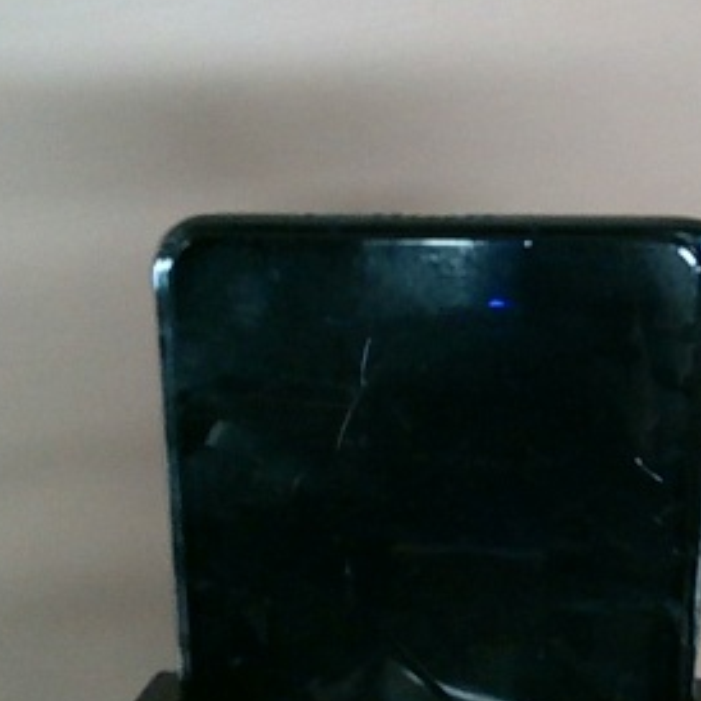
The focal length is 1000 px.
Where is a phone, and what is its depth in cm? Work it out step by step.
Pixel: (438, 423)
Edges: (177, 579), (699, 579)
Span in the image = 699 − 177 = 522 px
Physical span ≈ 7.2 cm
Depth = focal length × physical span ÷ span in the image = 1000 × 7.2 ÷ 522 = 13.8 cm
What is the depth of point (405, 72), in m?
0.266
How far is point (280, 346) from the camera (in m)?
0.129
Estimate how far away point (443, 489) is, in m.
0.132
